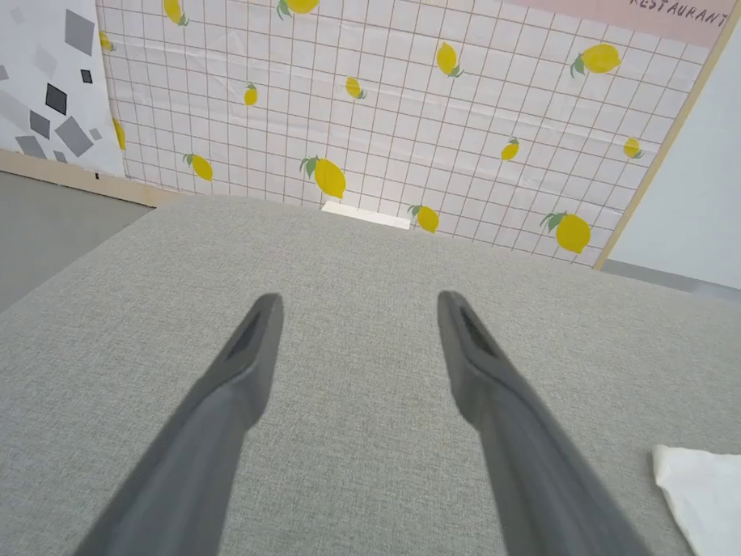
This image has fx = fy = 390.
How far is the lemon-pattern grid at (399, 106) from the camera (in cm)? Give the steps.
Physical size ~ 122.1 cm
Opposite edges: (105, 54), (655, 153)
Apparent size = sqrt((655 - 105)**2 + (153 - 54)**2) = 559 px
Distance = focal length * physical size / apparent size = 390 * 122.1 / 559 = 85.2 cm
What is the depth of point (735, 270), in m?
1.05
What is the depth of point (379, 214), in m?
0.97
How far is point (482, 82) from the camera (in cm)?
78.0
